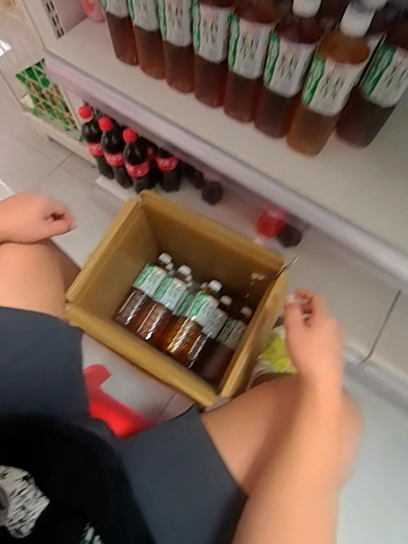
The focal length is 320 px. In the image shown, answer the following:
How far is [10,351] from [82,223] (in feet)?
2.204

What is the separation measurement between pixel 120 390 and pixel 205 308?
33.8cm

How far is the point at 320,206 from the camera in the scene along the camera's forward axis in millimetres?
504

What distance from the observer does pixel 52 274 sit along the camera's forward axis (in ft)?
1.784

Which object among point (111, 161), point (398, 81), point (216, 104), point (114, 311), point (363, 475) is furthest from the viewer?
point (363, 475)

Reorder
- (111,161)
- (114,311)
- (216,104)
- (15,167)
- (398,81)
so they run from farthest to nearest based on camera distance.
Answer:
(15,167) > (111,161) > (114,311) > (216,104) > (398,81)

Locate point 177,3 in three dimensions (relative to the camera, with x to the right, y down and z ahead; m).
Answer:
(-0.037, -0.372, 0.417)

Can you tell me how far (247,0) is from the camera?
1.253 feet

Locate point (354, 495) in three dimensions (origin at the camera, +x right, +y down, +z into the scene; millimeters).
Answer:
(423, 626, 943)

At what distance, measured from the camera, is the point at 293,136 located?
1.662 feet

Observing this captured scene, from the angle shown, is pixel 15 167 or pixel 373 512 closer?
pixel 373 512

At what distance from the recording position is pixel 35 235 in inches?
18.50

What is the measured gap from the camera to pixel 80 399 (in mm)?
455

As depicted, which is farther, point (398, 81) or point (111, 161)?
point (111, 161)

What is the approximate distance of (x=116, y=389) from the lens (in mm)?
870

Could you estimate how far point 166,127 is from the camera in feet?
1.827

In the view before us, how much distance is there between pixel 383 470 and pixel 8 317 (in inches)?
40.12

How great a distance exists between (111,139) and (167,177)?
0.641 feet

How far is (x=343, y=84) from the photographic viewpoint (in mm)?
379

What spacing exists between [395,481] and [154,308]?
2.600 feet

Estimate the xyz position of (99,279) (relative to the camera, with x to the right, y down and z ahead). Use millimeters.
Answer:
(-213, 13, 647)

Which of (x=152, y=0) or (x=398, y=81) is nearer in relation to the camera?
(x=398, y=81)

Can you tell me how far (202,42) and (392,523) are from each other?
1.182 meters
